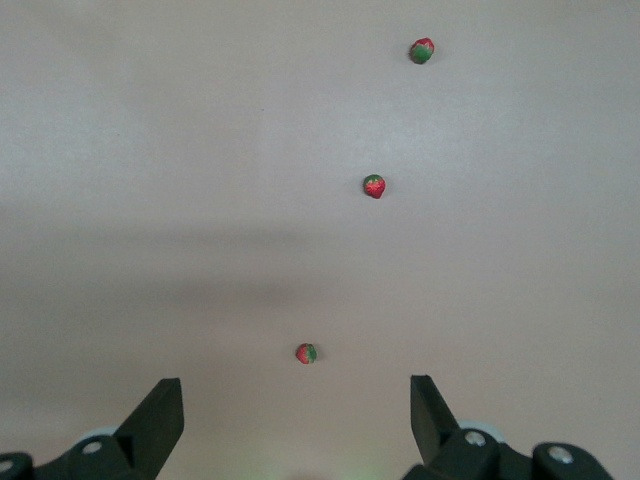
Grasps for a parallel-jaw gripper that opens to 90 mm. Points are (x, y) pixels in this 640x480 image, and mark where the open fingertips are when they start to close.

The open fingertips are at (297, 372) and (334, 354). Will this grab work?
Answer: No

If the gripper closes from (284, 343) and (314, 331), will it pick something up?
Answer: No

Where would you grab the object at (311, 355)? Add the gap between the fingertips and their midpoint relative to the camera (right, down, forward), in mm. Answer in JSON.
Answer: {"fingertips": [[290, 349], [322, 354]], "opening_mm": 54, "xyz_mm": [-28, 188, 661]}

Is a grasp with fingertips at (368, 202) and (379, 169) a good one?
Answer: Yes

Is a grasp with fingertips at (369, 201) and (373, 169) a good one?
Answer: Yes

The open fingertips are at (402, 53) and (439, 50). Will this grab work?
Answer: Yes

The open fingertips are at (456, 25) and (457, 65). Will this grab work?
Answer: No

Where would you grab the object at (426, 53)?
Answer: [[407, 41], [435, 63]]

